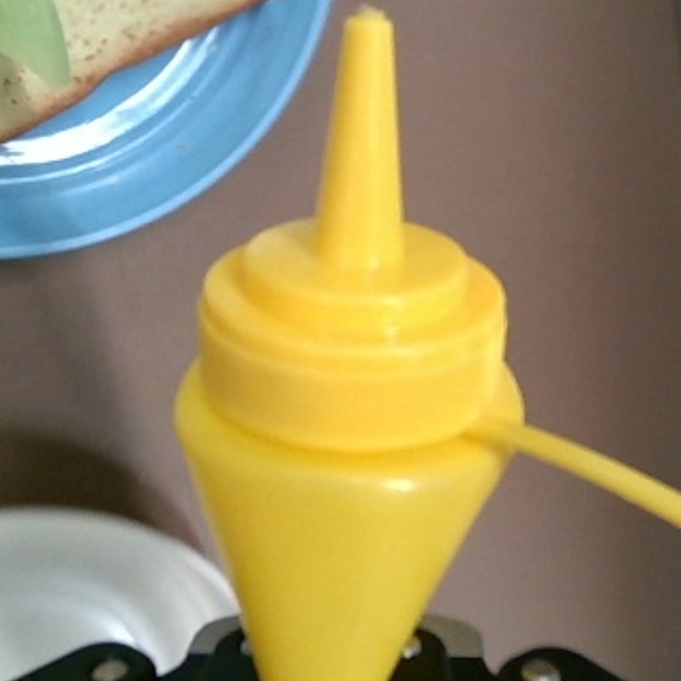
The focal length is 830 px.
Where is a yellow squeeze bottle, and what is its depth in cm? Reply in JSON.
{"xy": [330, 397], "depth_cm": 8.5}
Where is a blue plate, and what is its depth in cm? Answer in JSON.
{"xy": [170, 125], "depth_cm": 25.6}
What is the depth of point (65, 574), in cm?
27.3
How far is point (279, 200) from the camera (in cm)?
29.5
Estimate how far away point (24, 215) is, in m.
0.235
